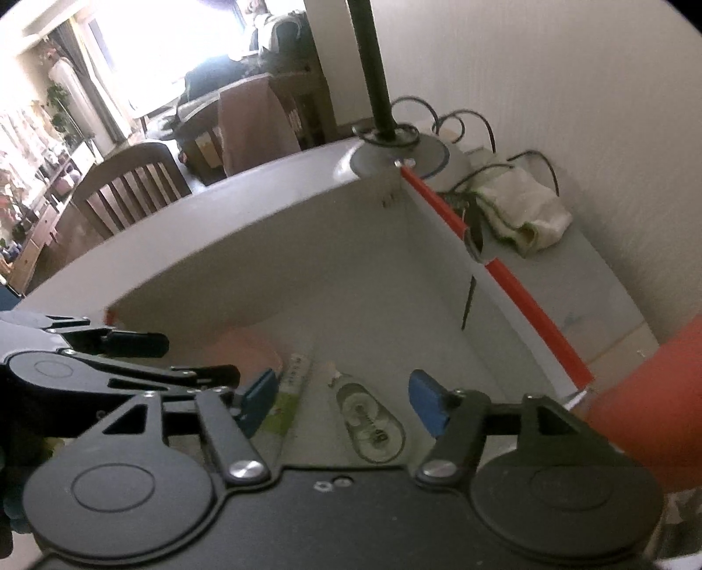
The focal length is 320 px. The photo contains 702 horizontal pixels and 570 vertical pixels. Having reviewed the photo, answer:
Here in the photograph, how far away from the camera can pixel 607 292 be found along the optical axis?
0.828 ft

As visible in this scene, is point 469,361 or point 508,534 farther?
point 469,361

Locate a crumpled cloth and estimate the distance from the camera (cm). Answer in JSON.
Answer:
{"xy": [522, 211], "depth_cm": 31.1}

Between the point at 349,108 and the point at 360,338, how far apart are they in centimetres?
184.9

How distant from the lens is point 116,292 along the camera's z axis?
0.385 metres

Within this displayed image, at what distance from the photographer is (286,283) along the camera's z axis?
0.286 meters

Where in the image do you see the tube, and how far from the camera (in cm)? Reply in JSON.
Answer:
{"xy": [290, 399], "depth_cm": 24.1}

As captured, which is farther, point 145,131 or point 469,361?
point 145,131

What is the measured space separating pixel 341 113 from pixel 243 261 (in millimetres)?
1834

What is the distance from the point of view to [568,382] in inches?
5.15

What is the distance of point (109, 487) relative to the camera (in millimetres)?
41

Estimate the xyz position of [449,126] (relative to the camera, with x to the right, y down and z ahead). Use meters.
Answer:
(0.157, -0.265, 0.430)

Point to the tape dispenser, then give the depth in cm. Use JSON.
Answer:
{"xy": [371, 425], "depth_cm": 21.9}

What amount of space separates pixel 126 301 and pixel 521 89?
0.524m

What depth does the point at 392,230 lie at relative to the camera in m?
0.283

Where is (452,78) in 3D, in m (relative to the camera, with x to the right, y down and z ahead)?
(0.194, -0.411, 0.479)

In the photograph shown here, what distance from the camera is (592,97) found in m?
0.226

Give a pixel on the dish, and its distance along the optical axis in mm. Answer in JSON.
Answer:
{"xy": [246, 351], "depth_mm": 271}

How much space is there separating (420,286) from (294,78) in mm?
725

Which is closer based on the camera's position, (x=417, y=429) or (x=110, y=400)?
(x=110, y=400)

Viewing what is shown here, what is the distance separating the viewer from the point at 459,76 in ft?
1.500
